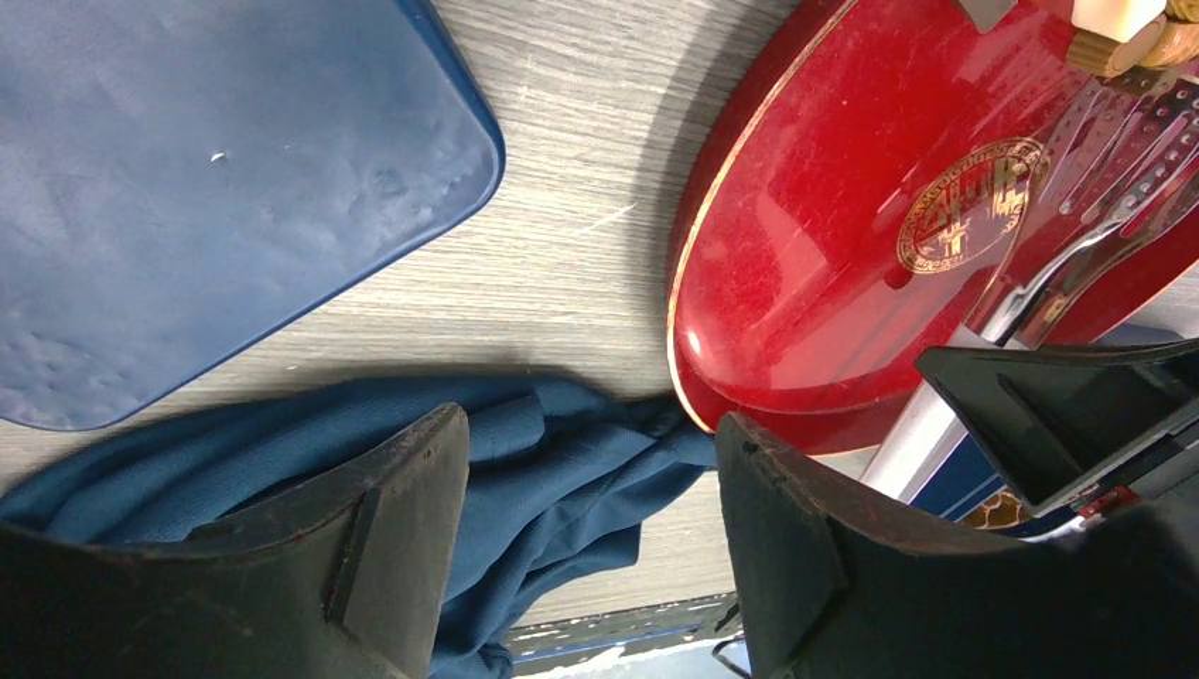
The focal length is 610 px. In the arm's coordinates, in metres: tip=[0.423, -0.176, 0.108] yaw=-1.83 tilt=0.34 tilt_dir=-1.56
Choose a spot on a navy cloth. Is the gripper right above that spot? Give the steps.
Navy cloth: at (584, 460)
Going straight down, the gripper lands at: (509, 224)
Offset right in the image ≈ 0.016 m
Offset up in the image ≈ -0.107 m
Image right, in the arm's axes = (cos(yaw), sin(yaw)) = (cos(-1.83), sin(-1.83)) = (-0.256, -0.967)
Image up, in the arm's axes = (-sin(yaw), cos(yaw)) = (0.967, -0.256)
Move = offset right * image right + offset up * image up = 0.016 * (-0.256, -0.967) + (-0.107) * (0.967, -0.256) = (-0.108, 0.012) m
New position = tip + move = (0.423, -0.176) + (-0.108, 0.012) = (0.315, -0.164) m
Distance to move = sqrt((-0.108)^2 + 0.012^2) = 0.109 m
Lined up (within 0.02 m)? 0.109 >= 0.02, so no
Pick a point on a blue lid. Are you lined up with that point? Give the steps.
Blue lid: at (252, 144)
Going straight down, the gripper lands at: (509, 224)
Offset right in the image ≈ -0.065 m
Offset up in the image ≈ 0.044 m
Image right, in the arm's axes = (cos(yaw), sin(yaw)) = (cos(-1.83), sin(-1.83)) = (-0.256, -0.967)
Image up, in the arm's axes = (-sin(yaw), cos(yaw)) = (0.967, -0.256)
Move = offset right * image right + offset up * image up = -0.065 * (-0.256, -0.967) + 0.044 * (0.967, -0.256) = (0.059, 0.052) m
New position = tip + move = (0.423, -0.176) + (0.059, 0.052) = (0.482, -0.124) m
Distance to move = sqrt(0.059^2 + 0.052^2) = 0.079 m
Lined up (within 0.02 m)? 0.079 >= 0.02, so no
